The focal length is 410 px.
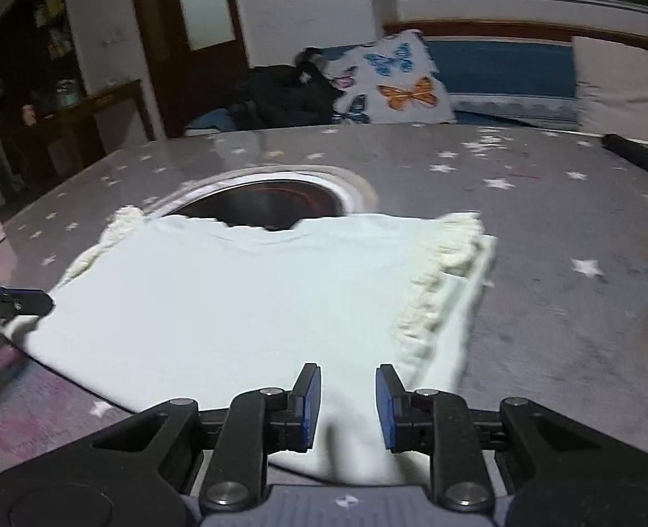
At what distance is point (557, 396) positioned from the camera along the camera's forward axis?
0.18m

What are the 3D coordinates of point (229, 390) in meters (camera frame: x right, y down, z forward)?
(-0.054, 0.071, 0.220)

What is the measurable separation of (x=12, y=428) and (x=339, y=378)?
24.4 centimetres

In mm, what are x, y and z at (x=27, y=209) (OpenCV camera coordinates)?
(-613, -115, 678)

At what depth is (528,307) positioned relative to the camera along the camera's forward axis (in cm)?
23.9

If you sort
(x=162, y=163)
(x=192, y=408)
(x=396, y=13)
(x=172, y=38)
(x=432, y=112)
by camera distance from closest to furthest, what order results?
(x=192, y=408) < (x=162, y=163) < (x=432, y=112) < (x=396, y=13) < (x=172, y=38)

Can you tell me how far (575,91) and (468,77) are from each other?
0.51 m

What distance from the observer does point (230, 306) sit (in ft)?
0.95

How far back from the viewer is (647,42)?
151.3 centimetres

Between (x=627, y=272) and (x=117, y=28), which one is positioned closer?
(x=627, y=272)

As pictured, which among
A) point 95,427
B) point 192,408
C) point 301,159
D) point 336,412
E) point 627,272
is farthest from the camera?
point 301,159

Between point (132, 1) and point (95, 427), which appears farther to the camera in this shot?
point (132, 1)

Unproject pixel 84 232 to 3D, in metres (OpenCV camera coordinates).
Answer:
(-0.326, -0.044, 0.488)

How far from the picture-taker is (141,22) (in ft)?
7.55

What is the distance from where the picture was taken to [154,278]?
0.34m

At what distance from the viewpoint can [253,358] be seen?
0.788 ft

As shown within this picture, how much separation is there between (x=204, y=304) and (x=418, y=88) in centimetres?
155.4

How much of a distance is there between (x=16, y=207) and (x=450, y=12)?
4.29 meters

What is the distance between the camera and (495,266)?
0.916 feet

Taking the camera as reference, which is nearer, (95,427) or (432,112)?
(95,427)

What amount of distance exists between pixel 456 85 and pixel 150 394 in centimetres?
187.1

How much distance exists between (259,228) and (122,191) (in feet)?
1.15

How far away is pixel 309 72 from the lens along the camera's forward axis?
1727 mm
